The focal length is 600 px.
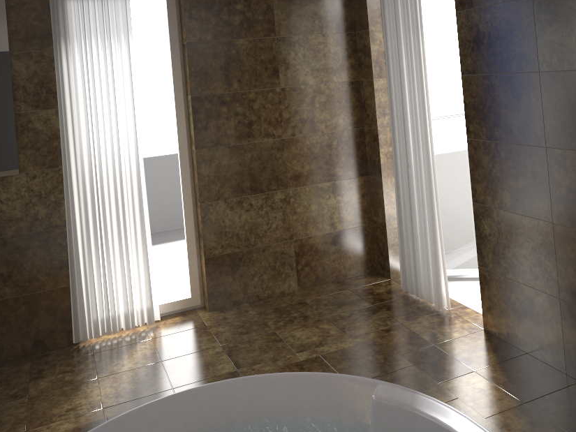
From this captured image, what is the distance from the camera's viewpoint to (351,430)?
8.82 feet

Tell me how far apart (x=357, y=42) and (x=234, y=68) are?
0.97 metres

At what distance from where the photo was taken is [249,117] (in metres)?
4.11

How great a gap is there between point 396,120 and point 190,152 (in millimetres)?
1407

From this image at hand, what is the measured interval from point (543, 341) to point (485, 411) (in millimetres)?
547

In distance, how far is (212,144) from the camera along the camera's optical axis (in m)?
4.05

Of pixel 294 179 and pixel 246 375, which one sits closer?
pixel 246 375

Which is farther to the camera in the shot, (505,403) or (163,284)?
(163,284)

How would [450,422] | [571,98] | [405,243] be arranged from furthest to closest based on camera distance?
[405,243] > [571,98] > [450,422]

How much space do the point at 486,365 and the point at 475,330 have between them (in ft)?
1.30

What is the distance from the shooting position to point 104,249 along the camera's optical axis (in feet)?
12.9

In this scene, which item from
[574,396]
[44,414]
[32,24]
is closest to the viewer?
[574,396]

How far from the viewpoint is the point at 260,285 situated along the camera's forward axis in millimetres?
4368

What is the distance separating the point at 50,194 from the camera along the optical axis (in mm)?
3756

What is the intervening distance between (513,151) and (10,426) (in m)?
2.73

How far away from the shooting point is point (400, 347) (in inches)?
138

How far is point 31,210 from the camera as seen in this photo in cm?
374

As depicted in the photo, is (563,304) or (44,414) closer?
(563,304)

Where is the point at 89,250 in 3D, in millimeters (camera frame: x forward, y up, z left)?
(3852, -190, 1200)

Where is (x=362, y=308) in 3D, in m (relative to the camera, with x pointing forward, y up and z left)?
(4.07, -0.56, -0.47)

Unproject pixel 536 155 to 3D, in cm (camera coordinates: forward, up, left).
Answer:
(288, 28, -119)

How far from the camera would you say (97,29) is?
3644 mm

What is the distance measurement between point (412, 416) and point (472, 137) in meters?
1.49
